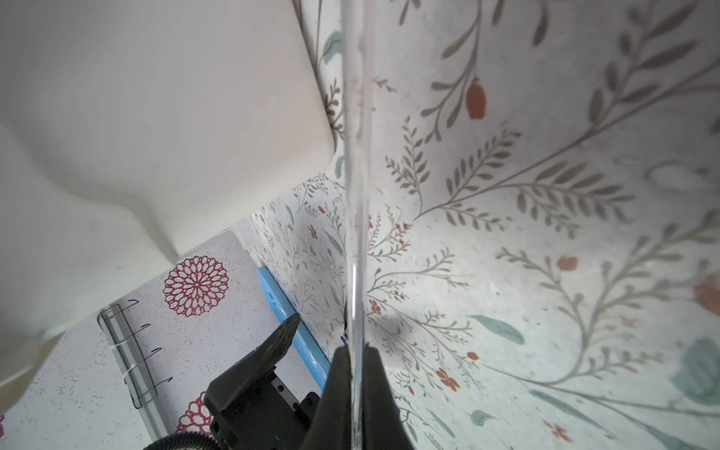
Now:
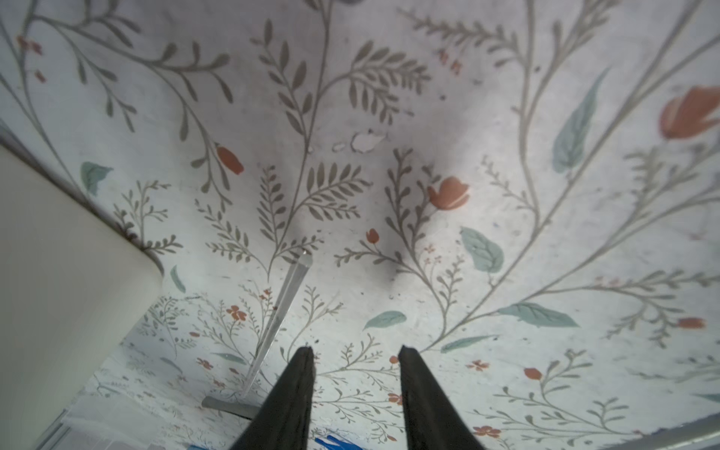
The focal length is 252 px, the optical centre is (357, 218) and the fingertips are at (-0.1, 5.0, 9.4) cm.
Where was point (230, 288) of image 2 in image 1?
[376, 201]
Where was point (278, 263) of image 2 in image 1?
[438, 214]
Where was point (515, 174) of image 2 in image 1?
out of view
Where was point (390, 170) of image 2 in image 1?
[675, 225]
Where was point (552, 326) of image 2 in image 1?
out of view
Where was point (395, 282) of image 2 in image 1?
[546, 313]
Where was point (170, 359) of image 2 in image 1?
[292, 210]
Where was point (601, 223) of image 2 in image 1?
out of view
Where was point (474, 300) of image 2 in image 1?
[627, 396]
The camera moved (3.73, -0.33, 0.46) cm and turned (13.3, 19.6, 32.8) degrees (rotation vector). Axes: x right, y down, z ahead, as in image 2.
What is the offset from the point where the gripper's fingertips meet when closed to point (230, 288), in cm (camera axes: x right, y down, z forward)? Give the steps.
Match in image 1: (376, 201)
Lens distortion: small
Without the rotation = (376, 201) rotated by (-13.3, -19.6, -32.8) degrees = (296, 275)
Parallax in x = 296 - 230 = 66 px
Pixels from centre = 296 - 357 = -61 px
Depth = (focal length * move right - pixels from centre * move ahead) / parallax = (252 * 3.73 - (-61) * 0.46) / 66 = (939.96 - (-28.06)) / 66 = 968.02 / 66 = 14.7 cm
Right of the camera ≈ -7.5 cm
Down from the camera ≈ 3.8 cm
From the fingertips = (right, down, depth) - fingertips = (-7.5, 3.8, 14.7) - (-0.1, 5.0, 9.4) = (-7.4, -1.2, 5.3) cm
Between the fingers? no
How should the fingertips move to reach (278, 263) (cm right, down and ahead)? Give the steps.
Match in image 1: (438, 214)
Lens distortion: small
Without the rotation = (438, 214) rotated by (-13.3, -19.6, -32.8) degrees = (355, 251)
Parallax in x = 355 - 278 = 77 px
Pixels from centre = 355 - 357 = -2 px
Depth = (focal length * move right - pixels from centre * move ahead) / parallax = (252 * 3.73 - (-2) * 0.46) / 77 = (939.96 - (-0.92)) / 77 = 940.88 / 77 = 12.2 cm
Right of the camera ≈ -3.8 cm
Down from the camera ≈ 2.0 cm
From the fingertips = (right, down, depth) - fingertips = (-3.8, 2.0, 12.2) - (-0.1, 5.0, 9.4) = (-3.7, -3.0, 2.8) cm
Between the fingers? no
